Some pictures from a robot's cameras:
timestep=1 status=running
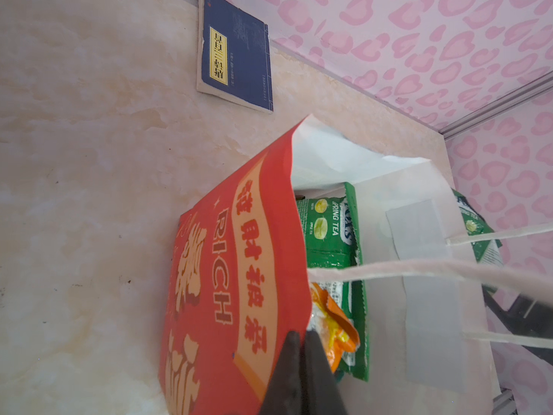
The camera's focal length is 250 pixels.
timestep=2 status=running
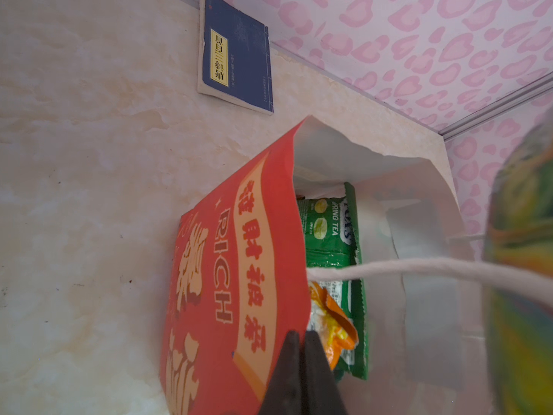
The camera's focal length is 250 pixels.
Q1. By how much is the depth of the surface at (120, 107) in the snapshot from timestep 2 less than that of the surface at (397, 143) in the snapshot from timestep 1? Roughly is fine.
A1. 303 millimetres.

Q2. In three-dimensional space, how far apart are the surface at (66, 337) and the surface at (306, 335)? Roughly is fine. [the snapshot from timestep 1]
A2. About 288 millimetres.

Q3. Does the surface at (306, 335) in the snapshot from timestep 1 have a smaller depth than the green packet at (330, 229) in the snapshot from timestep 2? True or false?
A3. True.

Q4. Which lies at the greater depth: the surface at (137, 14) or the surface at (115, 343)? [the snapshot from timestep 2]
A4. The surface at (137, 14).

